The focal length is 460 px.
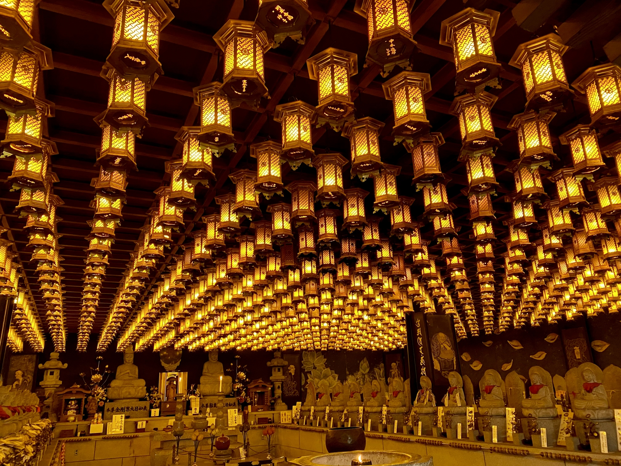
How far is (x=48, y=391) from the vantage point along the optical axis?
24.4 m

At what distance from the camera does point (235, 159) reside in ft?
23.2

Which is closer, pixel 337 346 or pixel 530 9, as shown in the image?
pixel 530 9

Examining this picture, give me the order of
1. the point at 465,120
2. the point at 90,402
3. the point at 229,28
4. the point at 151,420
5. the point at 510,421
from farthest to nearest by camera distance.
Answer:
the point at 90,402, the point at 151,420, the point at 510,421, the point at 465,120, the point at 229,28

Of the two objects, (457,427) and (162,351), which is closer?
(457,427)

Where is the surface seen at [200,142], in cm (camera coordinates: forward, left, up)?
(449, 107, 88)

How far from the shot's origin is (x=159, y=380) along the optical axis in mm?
30016

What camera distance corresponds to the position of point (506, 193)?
8.90 m

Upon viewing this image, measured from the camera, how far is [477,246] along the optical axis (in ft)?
32.4

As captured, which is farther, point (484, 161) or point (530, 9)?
point (484, 161)

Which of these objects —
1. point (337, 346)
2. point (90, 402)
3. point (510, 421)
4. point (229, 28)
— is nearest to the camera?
point (229, 28)

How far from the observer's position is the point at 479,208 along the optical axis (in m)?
7.00

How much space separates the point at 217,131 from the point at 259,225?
383 centimetres

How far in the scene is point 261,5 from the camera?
125 inches

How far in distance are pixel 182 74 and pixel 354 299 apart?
9.12 m

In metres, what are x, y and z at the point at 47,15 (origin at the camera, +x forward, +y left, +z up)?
(4.52, 2.57, 2.12)

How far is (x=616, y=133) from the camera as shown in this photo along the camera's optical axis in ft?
22.7

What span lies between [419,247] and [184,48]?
5455 mm

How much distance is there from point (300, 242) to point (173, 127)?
10.5 ft

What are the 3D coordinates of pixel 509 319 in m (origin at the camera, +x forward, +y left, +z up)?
(19.86, -8.52, -3.72)

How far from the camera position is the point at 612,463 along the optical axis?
6.01m

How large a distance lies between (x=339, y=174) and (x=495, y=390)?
5834 millimetres

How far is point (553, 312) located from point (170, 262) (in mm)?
16667
